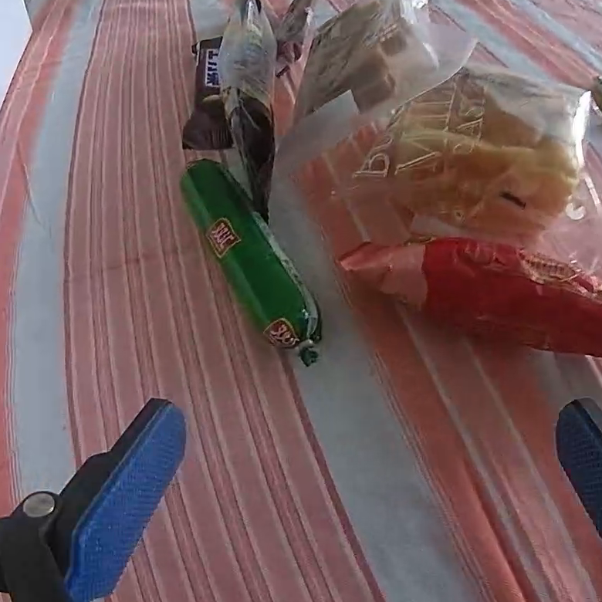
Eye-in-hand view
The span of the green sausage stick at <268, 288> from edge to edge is 21 millimetres.
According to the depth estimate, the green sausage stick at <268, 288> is 154 millimetres from the camera.
